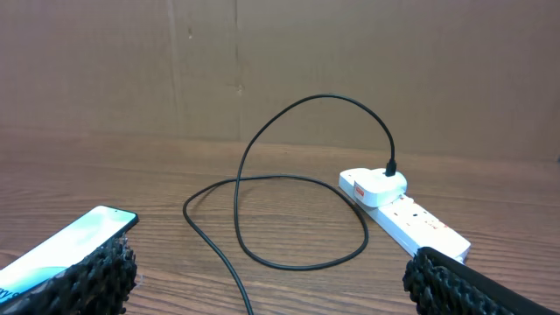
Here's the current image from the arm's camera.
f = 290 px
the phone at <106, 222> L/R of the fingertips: Left.
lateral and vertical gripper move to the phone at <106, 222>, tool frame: Left 23.1 cm; down 16.6 cm.
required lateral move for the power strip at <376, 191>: Right.
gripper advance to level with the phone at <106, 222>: 23.3 cm.
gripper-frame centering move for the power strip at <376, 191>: Right 13.0 cm; down 12.7 cm.
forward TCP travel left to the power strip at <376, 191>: 25.2 cm.
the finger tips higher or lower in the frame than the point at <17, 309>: Higher.
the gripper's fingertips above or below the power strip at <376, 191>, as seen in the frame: Below.
